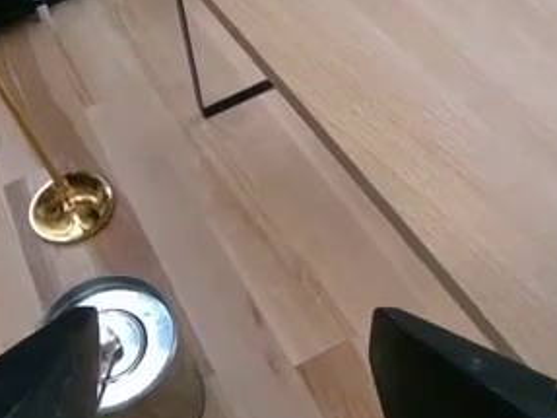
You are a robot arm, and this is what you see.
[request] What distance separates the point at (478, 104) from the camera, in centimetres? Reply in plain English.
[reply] Looking through the camera, the point at (478, 104) is about 30.4 centimetres away.
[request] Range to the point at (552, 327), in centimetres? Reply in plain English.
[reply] The estimated depth of the point at (552, 327) from the camera is 23.7 centimetres.
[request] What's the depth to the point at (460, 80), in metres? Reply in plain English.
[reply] Looking through the camera, the point at (460, 80) is about 0.314 metres away.
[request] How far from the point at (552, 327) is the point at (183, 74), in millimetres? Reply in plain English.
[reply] The point at (183, 74) and the point at (552, 327) sit about 403 millimetres from each other.
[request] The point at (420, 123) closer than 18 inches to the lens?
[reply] yep
